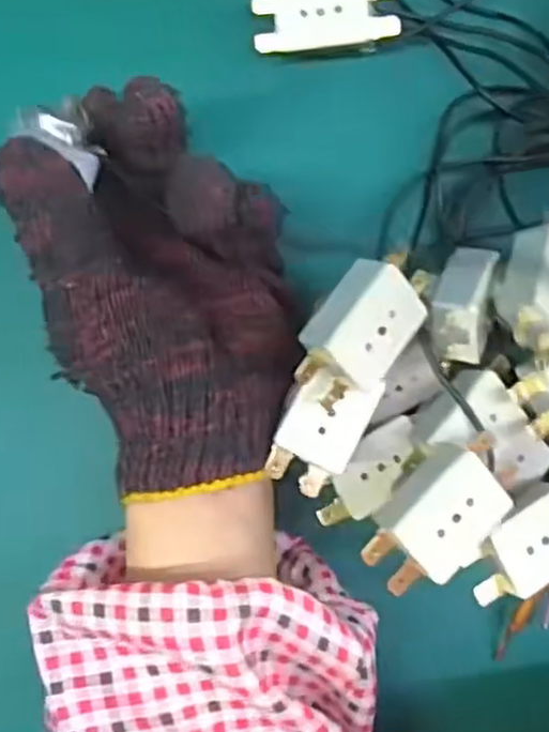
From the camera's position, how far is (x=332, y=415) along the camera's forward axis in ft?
0.915

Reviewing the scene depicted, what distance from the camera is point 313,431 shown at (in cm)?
27.9

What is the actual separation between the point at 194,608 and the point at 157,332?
89 millimetres

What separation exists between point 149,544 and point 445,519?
103 mm

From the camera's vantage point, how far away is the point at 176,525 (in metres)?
0.276

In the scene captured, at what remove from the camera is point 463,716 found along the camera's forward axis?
0.325 meters

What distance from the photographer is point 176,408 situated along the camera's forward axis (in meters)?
0.264

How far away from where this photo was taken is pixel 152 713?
0.865 ft

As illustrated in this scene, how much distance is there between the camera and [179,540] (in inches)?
10.96

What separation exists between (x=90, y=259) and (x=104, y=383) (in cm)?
4.1

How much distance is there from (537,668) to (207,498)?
0.533ft

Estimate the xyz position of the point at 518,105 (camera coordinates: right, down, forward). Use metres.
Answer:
(0.103, -0.110, 0.320)

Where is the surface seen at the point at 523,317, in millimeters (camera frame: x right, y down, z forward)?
(85, -17, 263)

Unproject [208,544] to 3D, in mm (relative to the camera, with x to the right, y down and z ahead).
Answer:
(-24, 63, 282)

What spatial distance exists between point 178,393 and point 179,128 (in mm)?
99

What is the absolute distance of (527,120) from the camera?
31.9 cm

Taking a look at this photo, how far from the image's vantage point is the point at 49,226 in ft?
0.858

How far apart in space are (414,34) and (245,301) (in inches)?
5.85
